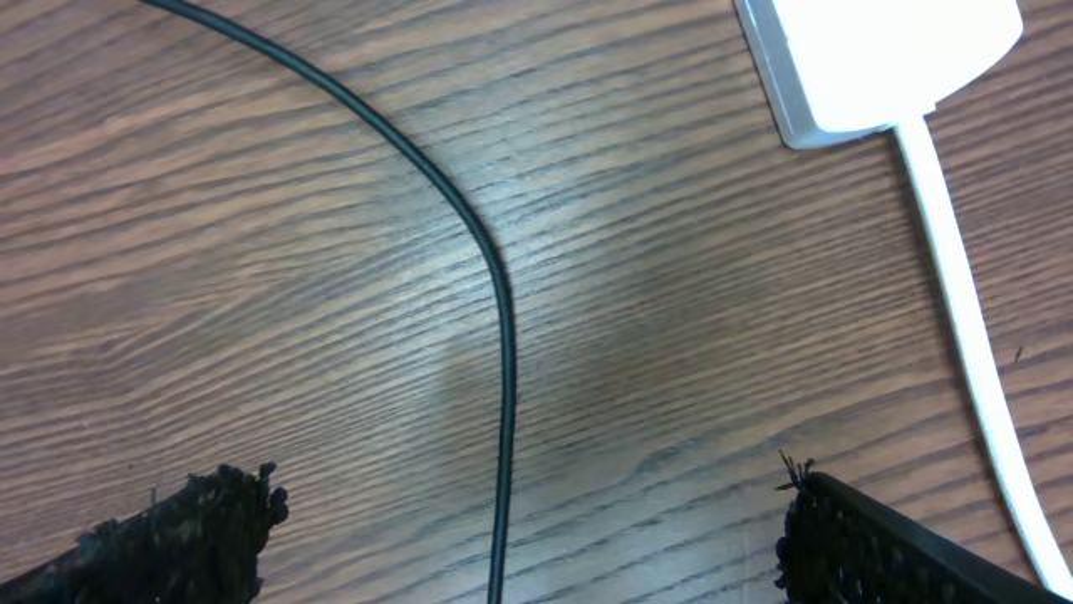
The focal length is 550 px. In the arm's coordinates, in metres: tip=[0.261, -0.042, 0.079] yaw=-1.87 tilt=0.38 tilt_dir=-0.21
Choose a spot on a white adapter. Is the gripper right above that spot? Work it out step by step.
White adapter: pixel (862, 59)
Spot straight below the gripper: (541, 389)
Gap right in the image ≈ 0.090 m
Gap up in the image ≈ 0.100 m
Image right, in the arm's axes = (cos(yaw), sin(yaw)) = (cos(-1.87), sin(-1.87)) = (-0.295, -0.956)
Image up, in the arm's axes = (-sin(yaw), cos(yaw)) = (0.956, -0.295)
Move = gap right × image right + gap up × image up = 0.090 × (-0.295, -0.956) + 0.100 × (0.956, -0.295) = (0.069, -0.116) m
Target = tip + move = (0.261, -0.042) + (0.069, -0.116) = (0.330, -0.158) m
Length of the move = √(0.069² + (-0.116)²) = 0.135 m
Lined up (within 0.02 m)? 0.135 ≥ 0.02, so no
